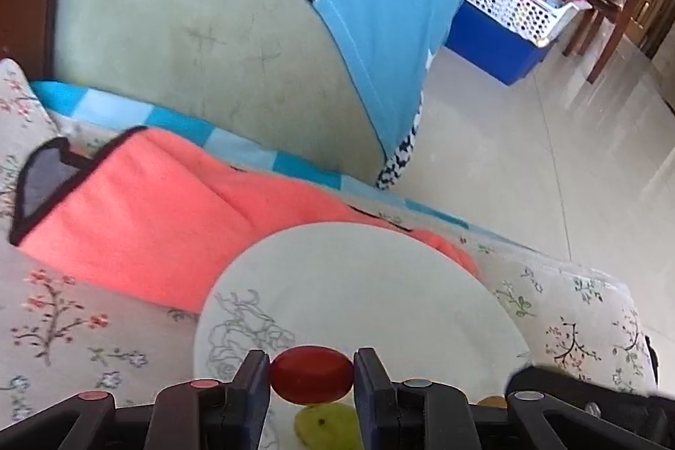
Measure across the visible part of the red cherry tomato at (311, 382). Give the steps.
True size ≈ 1.7 cm
Edges: (311, 345), (311, 404)
Size in the image = 404 − 345 = 59 px
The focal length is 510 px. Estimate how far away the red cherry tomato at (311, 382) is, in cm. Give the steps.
Depth = focal length × true size / size in the image = 510 × 1.7 / 59 = 14.7 cm
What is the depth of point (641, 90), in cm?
259.2
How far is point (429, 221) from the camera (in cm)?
39.3
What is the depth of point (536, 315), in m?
0.358
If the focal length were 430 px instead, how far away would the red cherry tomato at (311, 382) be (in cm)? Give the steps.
Depth = focal length × true size / size in the image = 430 × 1.7 / 59 = 12.4 cm
